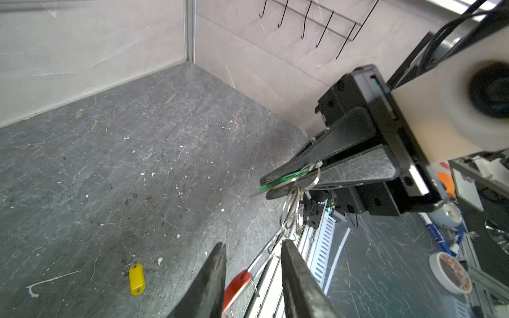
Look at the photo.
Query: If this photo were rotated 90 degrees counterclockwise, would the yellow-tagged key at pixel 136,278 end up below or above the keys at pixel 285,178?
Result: Below
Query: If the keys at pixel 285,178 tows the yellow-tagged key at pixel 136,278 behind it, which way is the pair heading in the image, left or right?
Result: Right
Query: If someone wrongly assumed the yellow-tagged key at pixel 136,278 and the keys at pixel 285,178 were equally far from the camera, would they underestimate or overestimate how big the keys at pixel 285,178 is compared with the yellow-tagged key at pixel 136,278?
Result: Overestimate
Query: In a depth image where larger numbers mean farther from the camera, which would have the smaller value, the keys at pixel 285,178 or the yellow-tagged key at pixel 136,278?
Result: The keys
